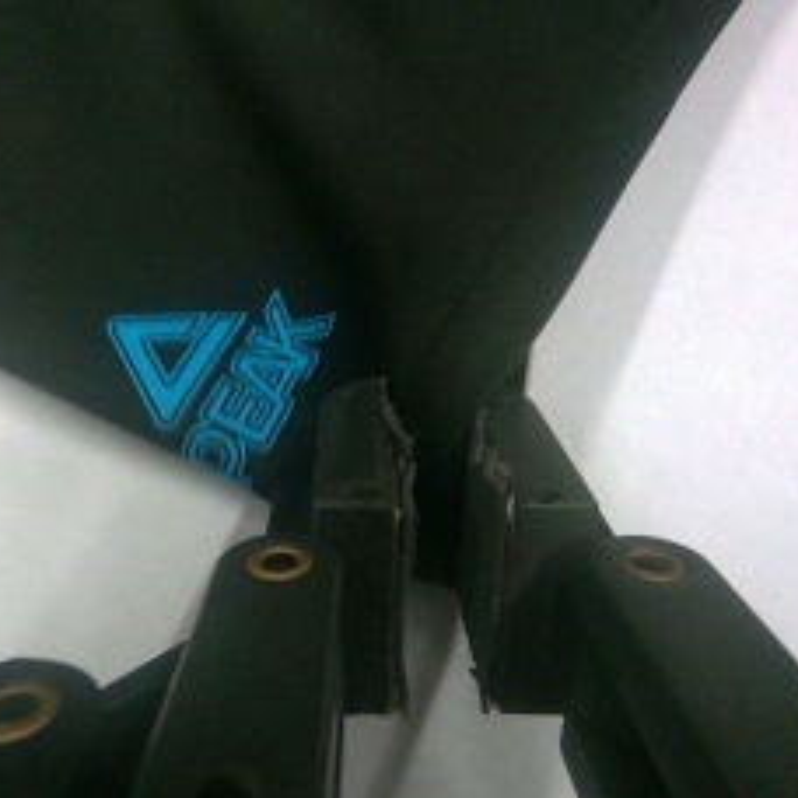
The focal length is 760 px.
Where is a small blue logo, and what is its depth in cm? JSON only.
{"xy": [243, 411], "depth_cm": 10.0}
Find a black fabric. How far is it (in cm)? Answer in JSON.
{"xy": [36, 166], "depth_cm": 11.6}
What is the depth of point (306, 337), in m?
0.105
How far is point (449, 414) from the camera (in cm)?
9.8
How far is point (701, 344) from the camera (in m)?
0.127
